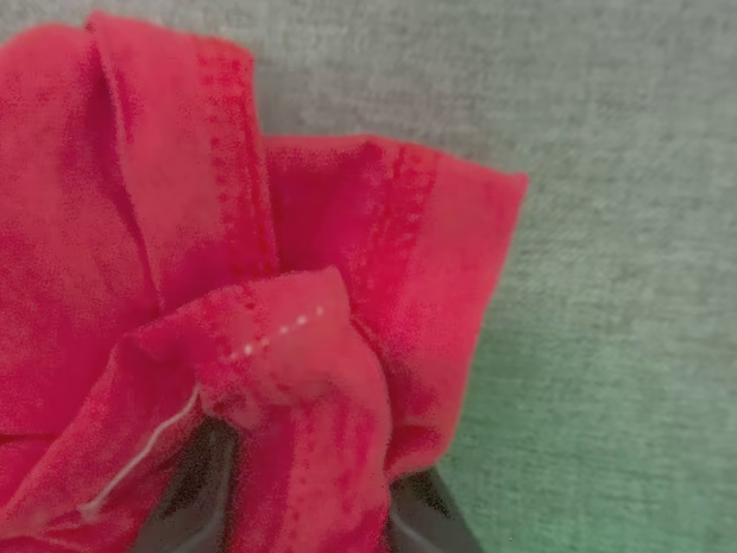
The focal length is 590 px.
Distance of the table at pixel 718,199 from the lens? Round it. Approx. 0.09 meters.
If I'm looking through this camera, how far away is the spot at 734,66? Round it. Approx. 0.09 meters.
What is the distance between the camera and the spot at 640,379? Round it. Approx. 0.09 meters.
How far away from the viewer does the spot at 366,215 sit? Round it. Approx. 0.08 meters.
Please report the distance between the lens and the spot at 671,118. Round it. Approx. 0.09 meters.
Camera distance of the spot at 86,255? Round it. Approx. 0.08 meters.
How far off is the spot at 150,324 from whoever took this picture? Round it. Approx. 0.08 meters.
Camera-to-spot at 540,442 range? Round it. Approx. 0.09 meters.
